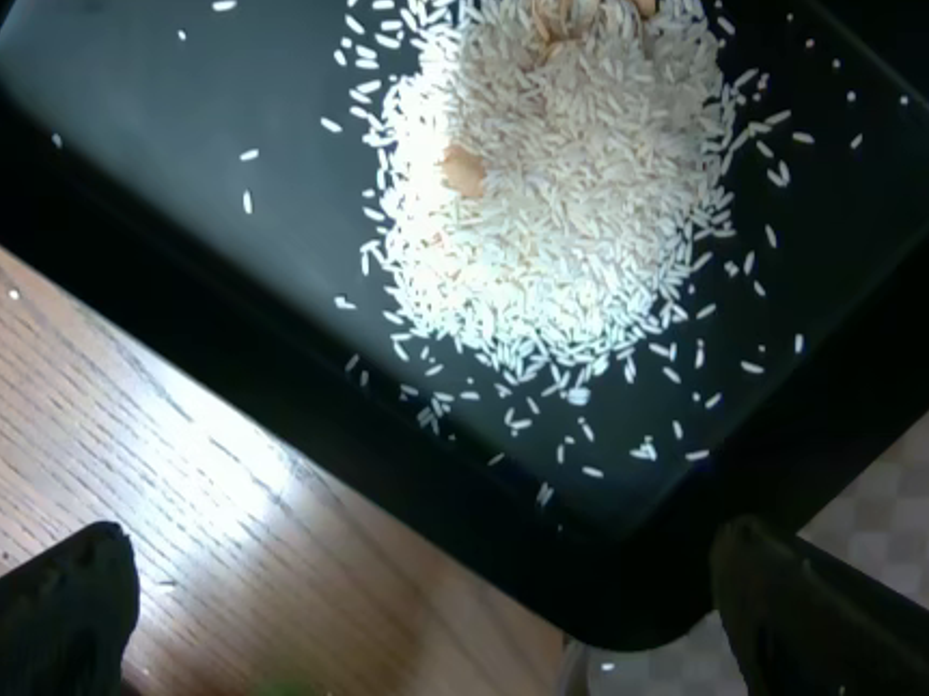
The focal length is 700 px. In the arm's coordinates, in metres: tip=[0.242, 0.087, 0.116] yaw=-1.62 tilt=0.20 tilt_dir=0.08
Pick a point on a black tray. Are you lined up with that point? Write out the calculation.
Black tray: at (598, 559)
Where the gripper would land: (427, 315)
Gap right in the picture ≈ 0.057 m
Gap up in the picture ≈ -0.082 m
Picture right, in the arm's axes = (cos(yaw), sin(yaw)) = (cos(-1.62), sin(-1.62)) = (-0.049, -0.999)
Picture up, in the arm's axes = (-sin(yaw), cos(yaw)) = (0.999, -0.049)
Move = gap right × picture right + gap up × picture up = 0.057 × (-0.049, -0.999) + (-0.082) × (0.999, -0.049) = (-0.085, -0.053) m
Target = tip + move = (0.242, 0.087) + (-0.085, -0.053) = (0.157, 0.034) m
Length of the move = √((-0.085)² + (-0.053)²) = 0.100 m
Lined up (within 0.02 m)? 0.100 ≥ 0.02, so no
